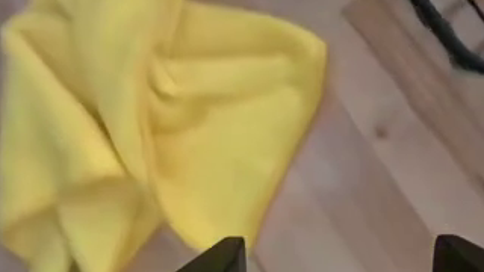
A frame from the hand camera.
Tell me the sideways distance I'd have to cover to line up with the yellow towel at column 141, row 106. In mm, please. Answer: 99 millimetres left
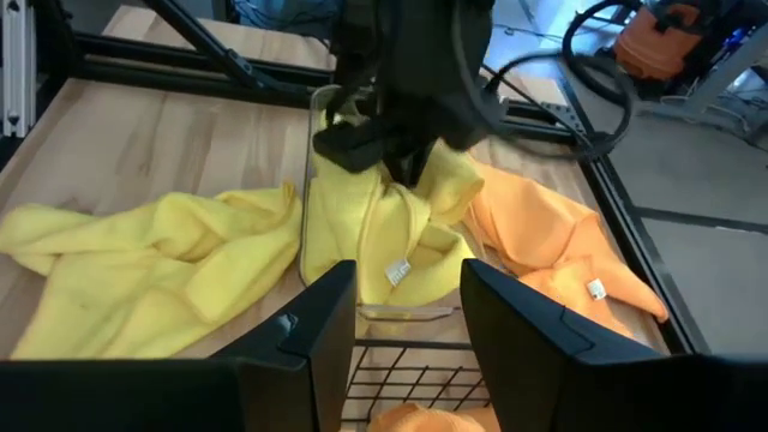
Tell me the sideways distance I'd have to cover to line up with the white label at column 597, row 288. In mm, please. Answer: 239 millimetres right
